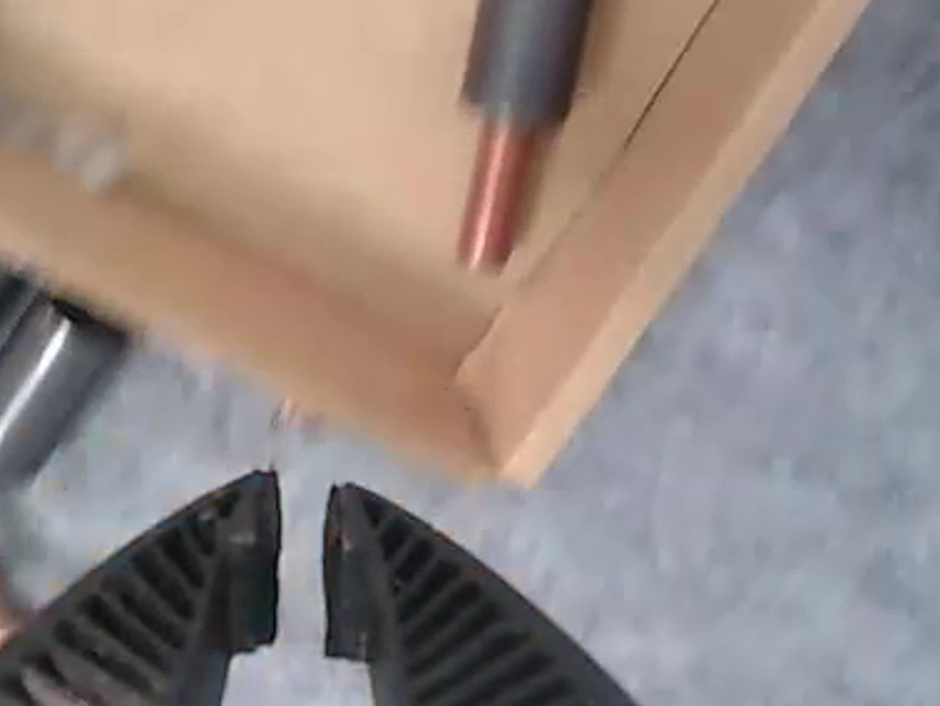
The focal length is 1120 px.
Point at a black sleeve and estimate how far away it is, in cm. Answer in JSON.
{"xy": [538, 11], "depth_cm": 18.6}
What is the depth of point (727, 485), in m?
0.221
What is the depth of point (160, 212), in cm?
20.9
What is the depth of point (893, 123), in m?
0.201
